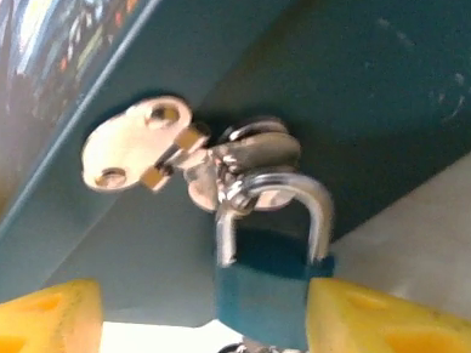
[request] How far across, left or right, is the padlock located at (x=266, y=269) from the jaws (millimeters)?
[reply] 11 mm to the right, roughly.
